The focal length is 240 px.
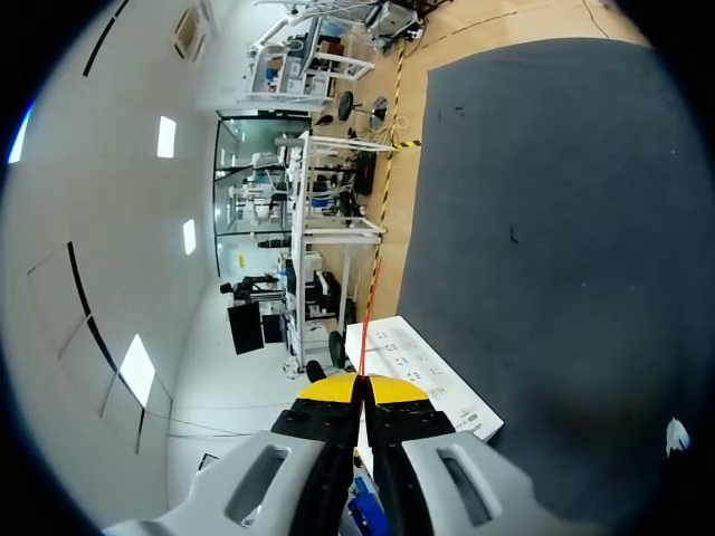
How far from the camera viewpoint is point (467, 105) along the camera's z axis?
0.238 metres

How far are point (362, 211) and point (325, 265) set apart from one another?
63.81 inches

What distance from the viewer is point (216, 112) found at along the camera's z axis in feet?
10.559

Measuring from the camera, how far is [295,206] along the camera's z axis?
1769 mm

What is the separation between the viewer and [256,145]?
14.322ft

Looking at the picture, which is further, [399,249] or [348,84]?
[348,84]

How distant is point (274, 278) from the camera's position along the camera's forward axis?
3.276m

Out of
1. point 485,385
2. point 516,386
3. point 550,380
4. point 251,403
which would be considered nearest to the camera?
point 550,380

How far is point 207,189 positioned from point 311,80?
10.719ft

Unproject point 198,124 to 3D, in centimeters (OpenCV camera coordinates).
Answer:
(-319.3, -287.3, 301.5)

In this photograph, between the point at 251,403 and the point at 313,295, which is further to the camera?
the point at 313,295

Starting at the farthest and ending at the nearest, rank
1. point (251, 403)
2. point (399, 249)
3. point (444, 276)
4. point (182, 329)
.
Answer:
point (182, 329)
point (251, 403)
point (399, 249)
point (444, 276)

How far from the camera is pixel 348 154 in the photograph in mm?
2627

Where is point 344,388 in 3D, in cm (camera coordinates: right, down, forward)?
(-0.8, 4.6, 8.7)

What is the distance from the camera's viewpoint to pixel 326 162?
11.478ft

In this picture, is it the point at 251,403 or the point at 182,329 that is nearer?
the point at 251,403

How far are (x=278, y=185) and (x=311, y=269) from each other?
5.381 feet

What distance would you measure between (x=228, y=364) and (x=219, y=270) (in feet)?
9.221

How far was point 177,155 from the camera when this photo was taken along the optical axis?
254.1 cm

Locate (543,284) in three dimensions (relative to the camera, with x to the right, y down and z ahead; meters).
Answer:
(0.182, 0.011, 0.188)

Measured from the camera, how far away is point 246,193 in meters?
2.483

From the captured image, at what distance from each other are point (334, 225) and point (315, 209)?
0.611 m

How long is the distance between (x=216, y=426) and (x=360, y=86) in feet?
14.747
